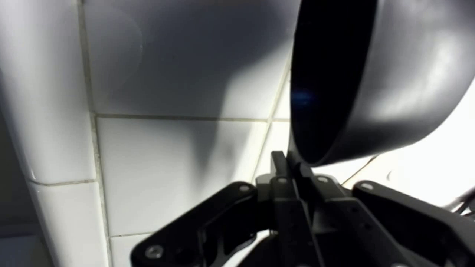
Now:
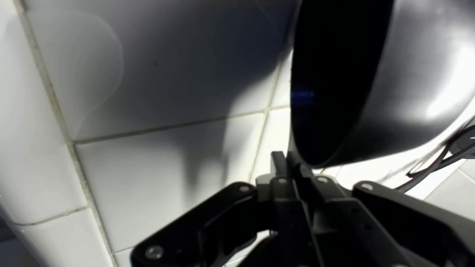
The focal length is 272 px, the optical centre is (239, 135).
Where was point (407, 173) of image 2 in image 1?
hidden
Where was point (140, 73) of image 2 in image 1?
[160, 63]
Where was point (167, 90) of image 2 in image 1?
[181, 83]
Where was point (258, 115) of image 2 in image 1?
[261, 124]
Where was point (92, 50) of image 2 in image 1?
[125, 37]
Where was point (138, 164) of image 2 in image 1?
[146, 147]
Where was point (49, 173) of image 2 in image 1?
[70, 139]
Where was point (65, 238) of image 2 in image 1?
[71, 208]
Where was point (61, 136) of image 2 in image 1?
[86, 106]
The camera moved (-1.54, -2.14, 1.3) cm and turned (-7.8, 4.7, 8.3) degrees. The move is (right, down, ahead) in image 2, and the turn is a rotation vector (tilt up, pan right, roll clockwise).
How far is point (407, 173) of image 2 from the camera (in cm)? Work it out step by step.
In image 1: hidden, so can't triangulate
Estimated depth ≈ 39.7 cm
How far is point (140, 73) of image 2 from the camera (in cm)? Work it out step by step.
In image 1: (160, 63)
Lens distortion: small
Without the rotation = (160, 63) rotated by (7.8, -4.7, -8.3) degrees = (118, 34)
Disparity in y = 34 - 73 = -39 px
Pixels from centre = 34 - 135 = -101 px
Depth = (focal length · move down - pixels from centre · move ahead) / disparity = (272 · (-2.14) - (-101) · 1.3) / (-39) = (-582.08 - (-131.3)) / (-39) = -450.78 / (-39) = 11.6 cm
